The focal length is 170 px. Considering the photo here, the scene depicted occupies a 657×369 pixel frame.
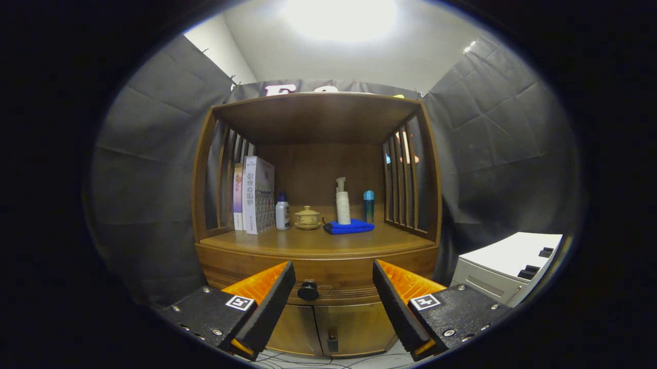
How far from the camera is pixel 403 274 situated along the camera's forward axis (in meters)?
0.107

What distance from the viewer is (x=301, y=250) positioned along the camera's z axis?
308 millimetres

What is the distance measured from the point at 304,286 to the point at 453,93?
148.4 centimetres

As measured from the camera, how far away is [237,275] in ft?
0.895

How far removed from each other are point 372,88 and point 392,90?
0.194 metres

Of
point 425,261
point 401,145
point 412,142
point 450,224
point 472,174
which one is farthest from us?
point 450,224

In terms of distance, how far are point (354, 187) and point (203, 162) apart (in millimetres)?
538

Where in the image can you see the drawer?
[318, 280]

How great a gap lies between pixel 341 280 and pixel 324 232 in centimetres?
21.8

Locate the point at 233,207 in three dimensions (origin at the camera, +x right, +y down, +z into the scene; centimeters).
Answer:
(-31.9, 6.0, 46.6)

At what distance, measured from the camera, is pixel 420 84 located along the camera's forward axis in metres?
1.389

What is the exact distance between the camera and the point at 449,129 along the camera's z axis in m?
0.940

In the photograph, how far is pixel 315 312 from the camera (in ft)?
0.908

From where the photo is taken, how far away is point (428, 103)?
110.0 cm

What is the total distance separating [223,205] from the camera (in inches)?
16.37

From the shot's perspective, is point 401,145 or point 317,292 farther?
point 401,145

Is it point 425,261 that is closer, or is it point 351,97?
point 425,261

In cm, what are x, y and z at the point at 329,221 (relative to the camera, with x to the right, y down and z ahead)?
(-1.7, 13.3, 64.4)

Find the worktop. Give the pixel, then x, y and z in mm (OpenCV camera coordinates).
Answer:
(308,241), at (-61, 138, 388)
